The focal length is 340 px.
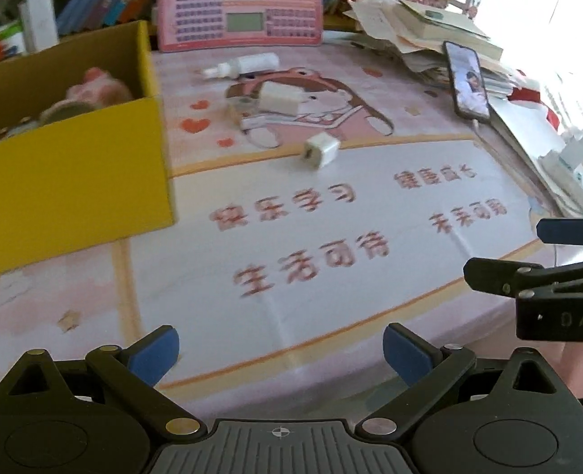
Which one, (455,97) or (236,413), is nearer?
(236,413)

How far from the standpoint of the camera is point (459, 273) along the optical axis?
28.1 cm

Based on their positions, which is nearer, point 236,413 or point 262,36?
point 236,413

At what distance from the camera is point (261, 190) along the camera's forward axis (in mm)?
307

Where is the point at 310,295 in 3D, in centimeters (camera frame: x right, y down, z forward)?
(1.4, 4.3, 24.5)

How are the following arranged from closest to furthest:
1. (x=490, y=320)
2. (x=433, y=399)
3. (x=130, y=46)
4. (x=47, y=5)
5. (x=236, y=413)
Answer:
(x=433, y=399) < (x=236, y=413) < (x=490, y=320) < (x=130, y=46) < (x=47, y=5)

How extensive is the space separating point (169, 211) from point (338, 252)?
141mm

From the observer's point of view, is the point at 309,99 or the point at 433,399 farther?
the point at 309,99

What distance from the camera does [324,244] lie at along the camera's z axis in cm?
27.8

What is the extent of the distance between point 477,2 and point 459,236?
73.1 cm

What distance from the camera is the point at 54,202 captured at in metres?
0.191

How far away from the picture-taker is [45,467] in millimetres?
37

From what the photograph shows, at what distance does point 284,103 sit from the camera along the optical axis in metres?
0.386

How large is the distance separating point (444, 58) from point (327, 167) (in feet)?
1.298

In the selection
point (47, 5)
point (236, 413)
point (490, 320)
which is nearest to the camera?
point (236, 413)

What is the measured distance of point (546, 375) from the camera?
0.065m

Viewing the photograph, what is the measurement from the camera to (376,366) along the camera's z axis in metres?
0.217

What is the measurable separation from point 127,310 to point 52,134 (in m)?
0.130

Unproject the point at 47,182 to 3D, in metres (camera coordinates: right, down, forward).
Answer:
(-0.161, -0.037, 0.178)

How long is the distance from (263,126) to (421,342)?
32.5 centimetres

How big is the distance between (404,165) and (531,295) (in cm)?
28.4

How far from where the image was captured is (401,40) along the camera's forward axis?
50.2 centimetres

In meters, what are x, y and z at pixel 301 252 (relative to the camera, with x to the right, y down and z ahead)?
(0.008, 0.012, 0.269)
